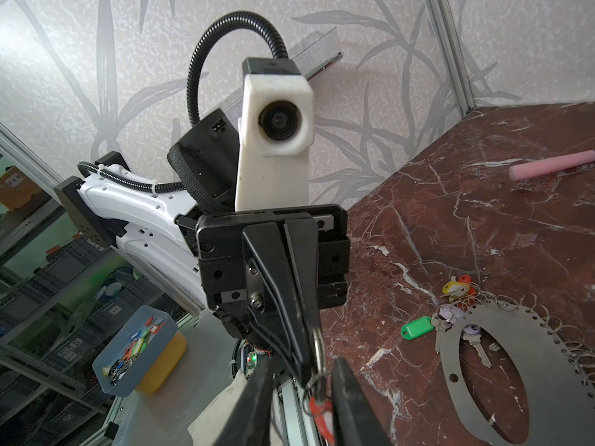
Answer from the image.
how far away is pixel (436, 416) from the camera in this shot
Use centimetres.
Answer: roughly 28.3 cm
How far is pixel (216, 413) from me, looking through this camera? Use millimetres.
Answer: roughly 451 mm
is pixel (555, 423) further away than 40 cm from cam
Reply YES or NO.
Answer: NO
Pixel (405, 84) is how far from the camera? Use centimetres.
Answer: roughly 72.3 cm
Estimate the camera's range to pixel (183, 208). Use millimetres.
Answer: roughly 306 mm
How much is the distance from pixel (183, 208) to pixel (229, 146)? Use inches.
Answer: roughly 5.1 in
